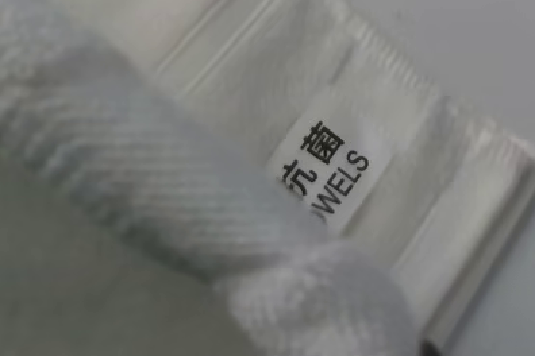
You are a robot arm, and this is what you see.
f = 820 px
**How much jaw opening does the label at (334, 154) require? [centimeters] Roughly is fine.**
3 centimeters

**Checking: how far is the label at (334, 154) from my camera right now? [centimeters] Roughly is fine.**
25 centimeters

